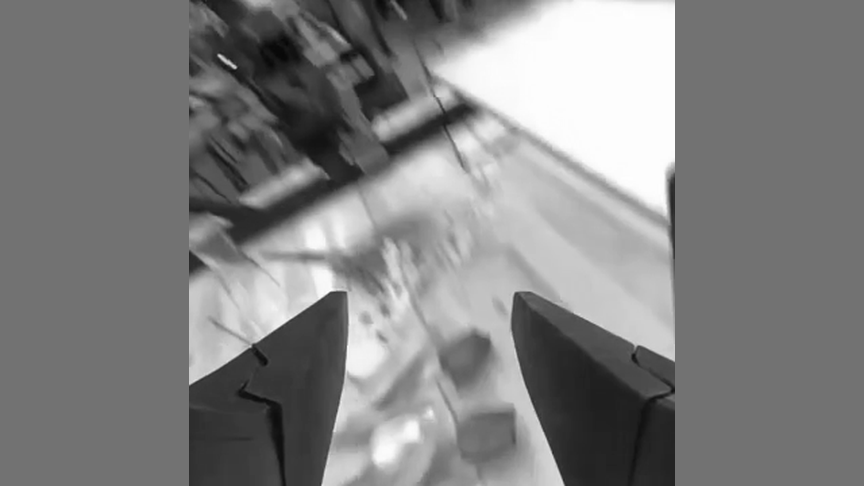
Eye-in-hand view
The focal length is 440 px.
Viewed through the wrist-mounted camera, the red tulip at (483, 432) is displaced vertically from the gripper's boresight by 6.9 inches down.
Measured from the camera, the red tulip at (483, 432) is 11.8 inches away.
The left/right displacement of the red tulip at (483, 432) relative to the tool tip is 1.9 inches to the right.
